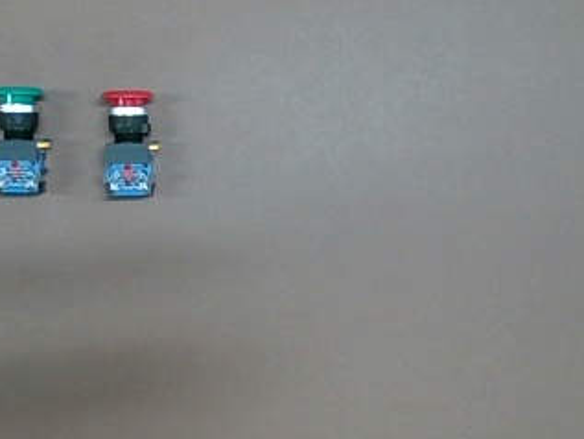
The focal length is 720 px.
How far does the camera sit from the spot at <273, 321> in millimeters?
559

What's the as-the-crow-flies distance from the spot at <459, 253> to the spot at <393, 96> in millimeters?
133

Find the distance between the spot at <273, 321> and the spot at <279, 211>. Measure in millimeters.
87

What is the Euclidean distance between the spot at <354, 310> and the spot at <58, 382> in millimeters?
240

Does the spot at <459, 253> sit beyond the 970 mm mark from the camera? Reply YES or NO.
NO.

